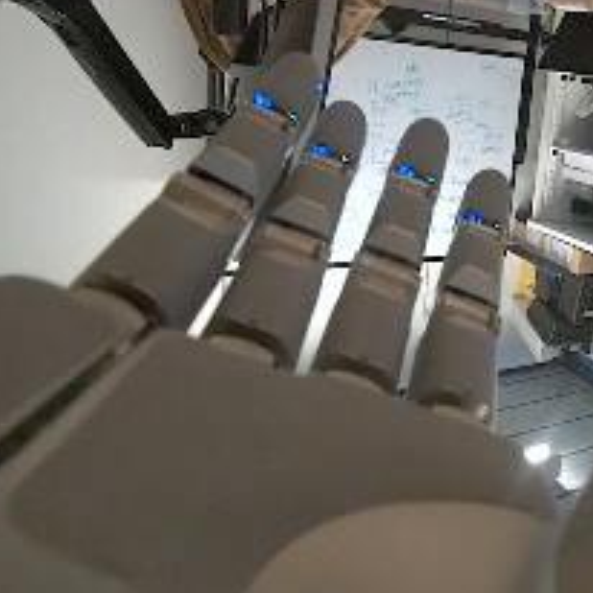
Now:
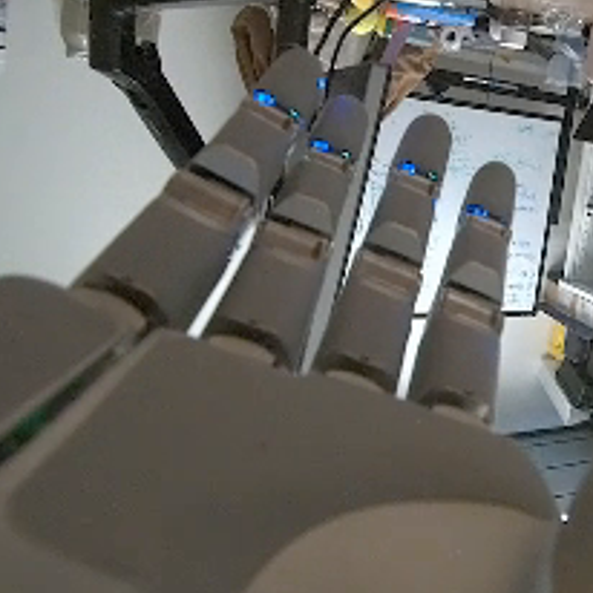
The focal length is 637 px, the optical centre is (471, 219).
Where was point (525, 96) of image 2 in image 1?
[485, 32]
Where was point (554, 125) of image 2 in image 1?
[516, 62]
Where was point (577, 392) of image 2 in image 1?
[548, 329]
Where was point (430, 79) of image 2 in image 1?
[386, 16]
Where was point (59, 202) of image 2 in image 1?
[1, 164]
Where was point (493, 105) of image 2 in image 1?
[453, 43]
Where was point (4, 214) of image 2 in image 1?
out of view
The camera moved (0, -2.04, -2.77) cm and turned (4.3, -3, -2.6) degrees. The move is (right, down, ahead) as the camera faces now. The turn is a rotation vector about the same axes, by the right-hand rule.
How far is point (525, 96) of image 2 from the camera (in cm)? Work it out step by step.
Match in image 1: (485, 32)
Lens distortion: small, but non-square pixels can throw off triangulation
Depth ≈ 254.2 cm
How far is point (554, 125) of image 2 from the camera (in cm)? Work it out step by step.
Match in image 1: (516, 62)
Lens distortion: small, but non-square pixels can throw off triangulation
Depth ≈ 262.8 cm
